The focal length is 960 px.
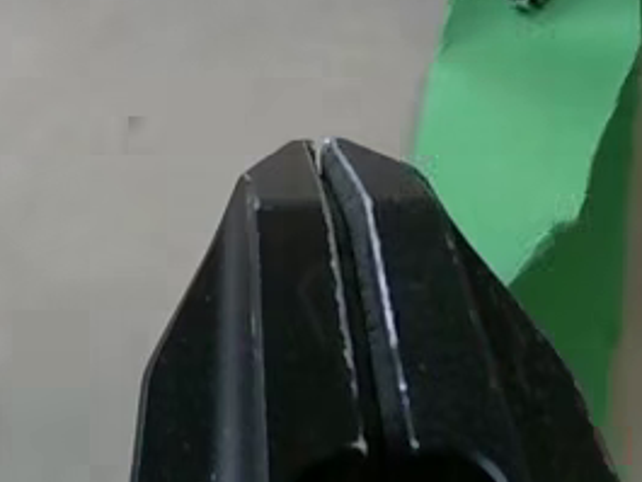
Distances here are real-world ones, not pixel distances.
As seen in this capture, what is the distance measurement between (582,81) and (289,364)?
0.12 metres

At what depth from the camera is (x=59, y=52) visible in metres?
0.18

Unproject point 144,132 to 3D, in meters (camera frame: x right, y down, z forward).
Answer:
(-0.033, -0.021, 0.177)

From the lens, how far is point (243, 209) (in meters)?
0.08

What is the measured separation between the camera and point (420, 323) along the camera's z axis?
0.07 m

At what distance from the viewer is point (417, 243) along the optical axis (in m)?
0.07

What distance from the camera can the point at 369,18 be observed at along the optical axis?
0.18m

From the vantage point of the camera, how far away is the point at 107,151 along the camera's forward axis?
0.575 ft

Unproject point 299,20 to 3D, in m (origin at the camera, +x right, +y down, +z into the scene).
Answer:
(-0.004, -0.044, 0.185)

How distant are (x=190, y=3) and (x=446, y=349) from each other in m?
0.14

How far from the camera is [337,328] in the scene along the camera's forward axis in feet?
0.22

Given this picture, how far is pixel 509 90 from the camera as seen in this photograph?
6.83 inches

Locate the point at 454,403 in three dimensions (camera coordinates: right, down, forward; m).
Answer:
(0.008, 0.010, 0.063)

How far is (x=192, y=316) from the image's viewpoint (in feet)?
0.23

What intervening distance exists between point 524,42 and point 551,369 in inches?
4.71
